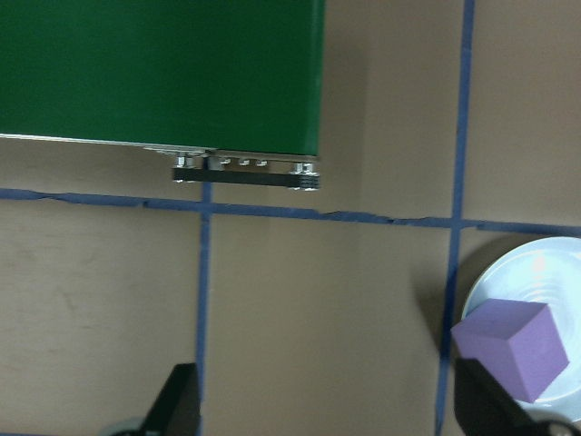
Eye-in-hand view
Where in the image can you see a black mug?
I can't spot any black mug.
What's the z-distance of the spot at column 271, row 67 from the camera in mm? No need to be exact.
319 mm
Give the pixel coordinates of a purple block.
column 514, row 346
